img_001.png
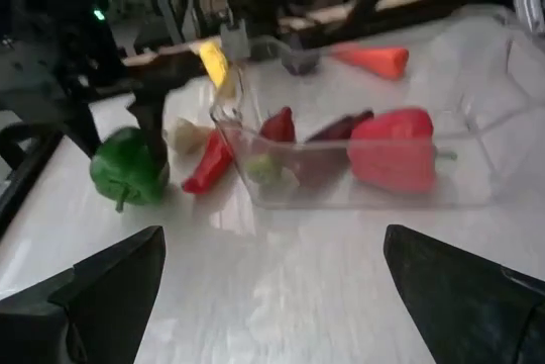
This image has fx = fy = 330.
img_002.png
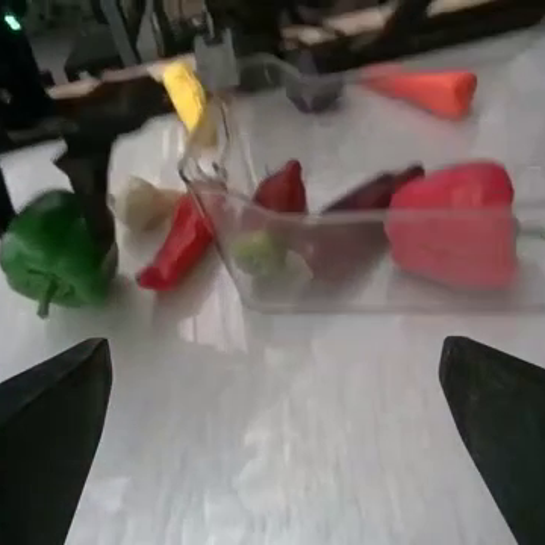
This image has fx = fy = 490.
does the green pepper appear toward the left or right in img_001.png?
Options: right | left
left
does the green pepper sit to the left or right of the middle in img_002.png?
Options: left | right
left
